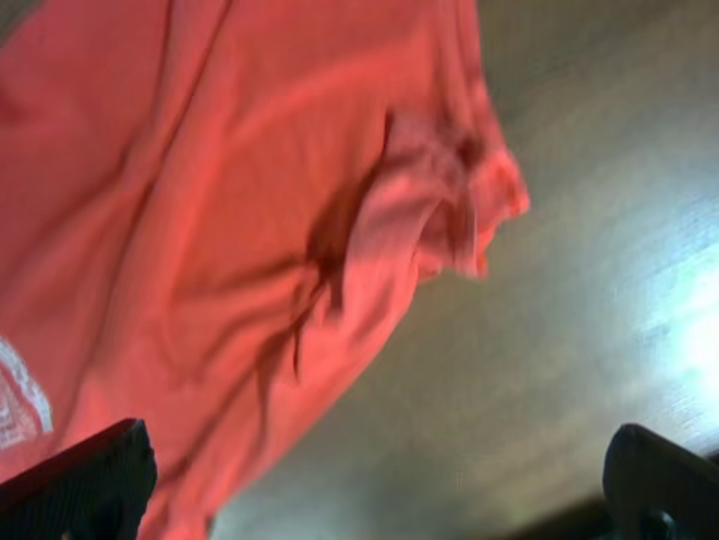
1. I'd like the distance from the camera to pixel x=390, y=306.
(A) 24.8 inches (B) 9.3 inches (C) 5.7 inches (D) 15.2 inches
(D)
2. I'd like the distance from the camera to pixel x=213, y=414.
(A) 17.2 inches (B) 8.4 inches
(A)
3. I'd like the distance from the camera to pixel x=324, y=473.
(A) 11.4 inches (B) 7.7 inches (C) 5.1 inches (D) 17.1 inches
(D)
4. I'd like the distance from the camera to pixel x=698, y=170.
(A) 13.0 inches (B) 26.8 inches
(A)
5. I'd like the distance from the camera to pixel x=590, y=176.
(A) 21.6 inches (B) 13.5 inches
(B)
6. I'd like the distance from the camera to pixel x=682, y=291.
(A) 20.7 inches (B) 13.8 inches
(B)
